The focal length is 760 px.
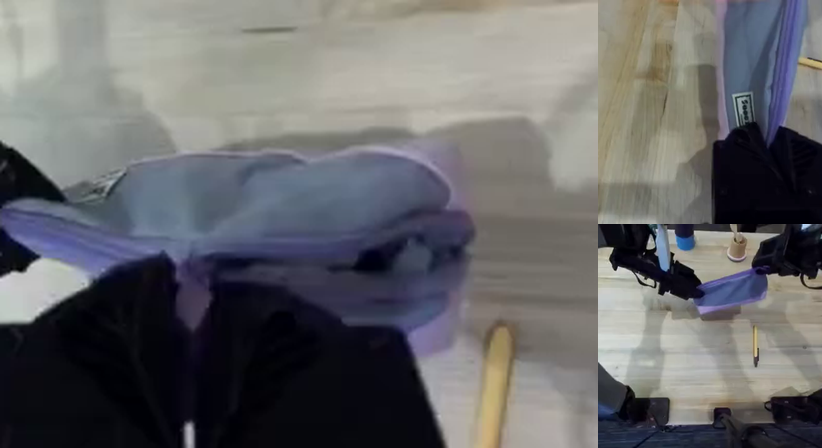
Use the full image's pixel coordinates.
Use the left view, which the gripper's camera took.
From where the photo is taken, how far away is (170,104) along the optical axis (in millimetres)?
425

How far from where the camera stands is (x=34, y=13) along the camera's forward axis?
0.452 meters

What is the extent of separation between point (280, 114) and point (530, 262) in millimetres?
142

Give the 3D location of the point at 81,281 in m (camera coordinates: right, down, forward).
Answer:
(-0.134, 0.036, 0.454)

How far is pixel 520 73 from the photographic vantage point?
0.360m

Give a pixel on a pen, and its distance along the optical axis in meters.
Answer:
[487, 410], 0.375 meters

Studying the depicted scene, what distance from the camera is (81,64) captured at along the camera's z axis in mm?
444

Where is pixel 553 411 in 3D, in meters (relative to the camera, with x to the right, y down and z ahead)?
(0.116, 0.087, 0.372)

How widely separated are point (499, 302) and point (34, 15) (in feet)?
1.039

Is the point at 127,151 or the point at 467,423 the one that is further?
the point at 127,151

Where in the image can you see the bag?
(236, 215)

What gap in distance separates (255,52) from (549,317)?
195 mm

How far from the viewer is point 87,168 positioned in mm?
451

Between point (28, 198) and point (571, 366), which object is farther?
point (571, 366)

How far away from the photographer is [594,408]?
36.6 cm

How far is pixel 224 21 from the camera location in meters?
0.408

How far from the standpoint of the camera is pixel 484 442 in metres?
0.377

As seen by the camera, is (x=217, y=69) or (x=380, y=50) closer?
(x=380, y=50)

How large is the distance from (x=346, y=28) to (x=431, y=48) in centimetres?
4.3
